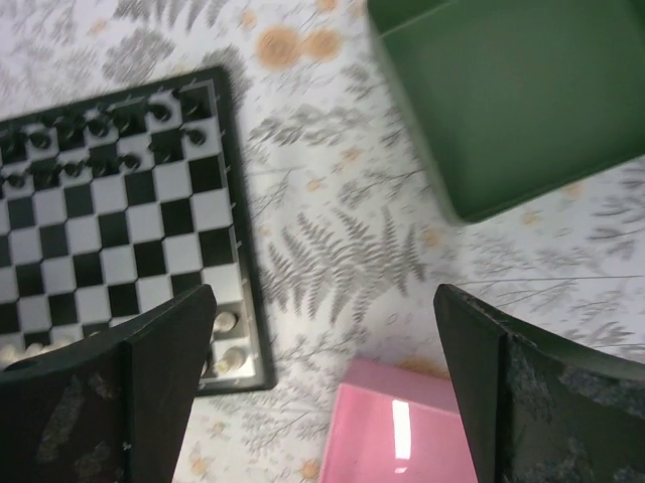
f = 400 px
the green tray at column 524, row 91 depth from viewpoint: 31.7cm
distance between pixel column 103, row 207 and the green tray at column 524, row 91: 37.7cm
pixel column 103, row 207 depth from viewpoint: 35.6cm
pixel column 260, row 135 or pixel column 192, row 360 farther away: pixel column 260, row 135
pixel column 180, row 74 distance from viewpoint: 34.8cm
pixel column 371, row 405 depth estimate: 32.2cm
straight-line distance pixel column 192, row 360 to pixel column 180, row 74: 30.3cm
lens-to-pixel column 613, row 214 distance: 30.4cm
